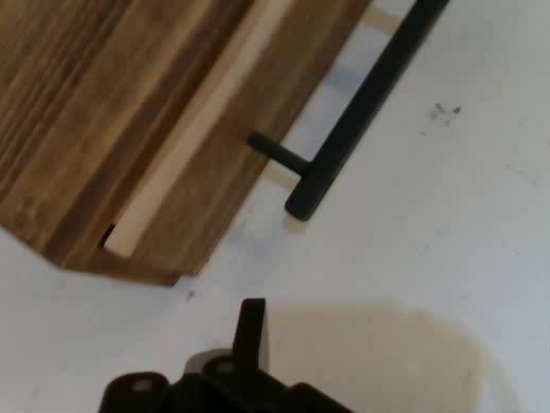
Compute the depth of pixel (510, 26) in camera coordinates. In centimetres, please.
42.6 centimetres
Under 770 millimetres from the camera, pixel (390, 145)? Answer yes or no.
yes
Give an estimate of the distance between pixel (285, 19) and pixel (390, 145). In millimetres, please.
130 millimetres
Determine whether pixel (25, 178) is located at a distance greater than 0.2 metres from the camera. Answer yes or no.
yes
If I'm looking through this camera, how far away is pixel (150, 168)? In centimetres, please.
32.9 centimetres
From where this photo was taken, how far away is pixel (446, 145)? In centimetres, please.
42.1 centimetres
